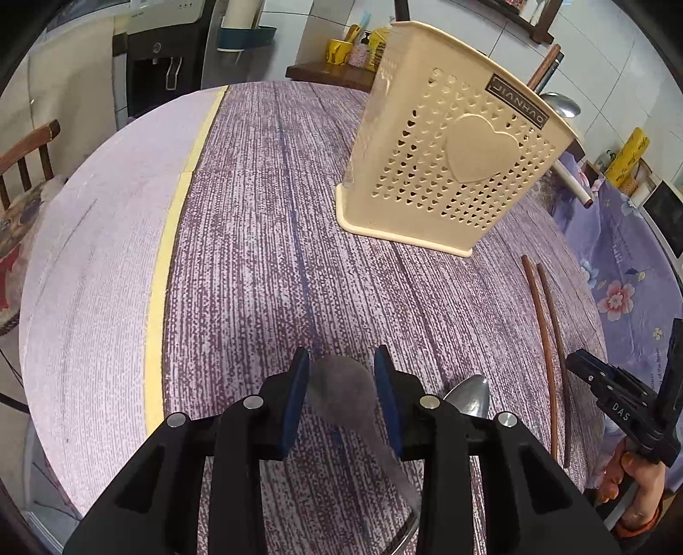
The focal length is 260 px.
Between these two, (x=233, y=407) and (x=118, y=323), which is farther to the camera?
(x=118, y=323)

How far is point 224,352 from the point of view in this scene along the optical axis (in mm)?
123

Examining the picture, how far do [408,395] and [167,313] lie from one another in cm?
12.9

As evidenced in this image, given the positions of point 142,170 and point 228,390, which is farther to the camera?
point 142,170

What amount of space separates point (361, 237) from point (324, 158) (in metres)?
0.113

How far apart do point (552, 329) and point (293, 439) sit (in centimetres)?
28.4

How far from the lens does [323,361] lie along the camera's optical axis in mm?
137

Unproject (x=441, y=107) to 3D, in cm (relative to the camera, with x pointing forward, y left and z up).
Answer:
(11.1, -5.4, 9.7)

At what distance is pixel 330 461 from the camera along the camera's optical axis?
0.354ft

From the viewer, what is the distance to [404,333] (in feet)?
0.528

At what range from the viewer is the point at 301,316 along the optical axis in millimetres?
148

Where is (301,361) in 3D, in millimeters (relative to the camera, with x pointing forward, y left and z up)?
(103, 17, -31)

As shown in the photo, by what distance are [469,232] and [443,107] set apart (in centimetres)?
11.7

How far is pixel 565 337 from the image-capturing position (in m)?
0.216

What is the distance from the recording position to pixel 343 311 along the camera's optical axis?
157 mm

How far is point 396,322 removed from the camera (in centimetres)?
16.4

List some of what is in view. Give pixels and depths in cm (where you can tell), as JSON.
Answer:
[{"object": "round table", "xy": [107, 256]}, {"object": "ladle", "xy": [561, 105]}, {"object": "steel spoon", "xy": [337, 387], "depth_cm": 13.1}, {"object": "cream perforated utensil holder", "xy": [448, 171], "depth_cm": 14.9}, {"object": "wooden chair", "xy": [26, 150]}]

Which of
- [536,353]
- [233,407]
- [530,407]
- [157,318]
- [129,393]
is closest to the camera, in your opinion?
[233,407]
